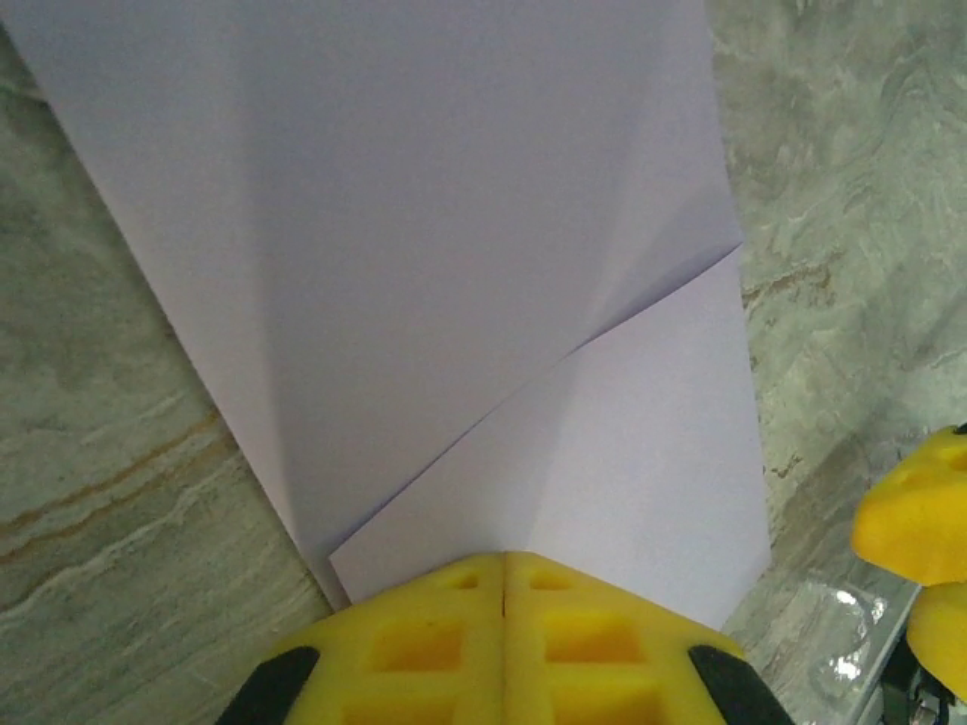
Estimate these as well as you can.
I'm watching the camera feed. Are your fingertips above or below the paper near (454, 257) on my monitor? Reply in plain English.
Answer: The fingertips appear below the paper near (454, 257) in the photo.
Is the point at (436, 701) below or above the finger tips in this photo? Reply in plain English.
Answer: The point at (436, 701) appears below the finger tips in the photo.
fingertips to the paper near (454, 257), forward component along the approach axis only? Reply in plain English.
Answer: Looking down the gripper's axis, the fingertips are behind the paper near (454, 257) by 0.8 cm.
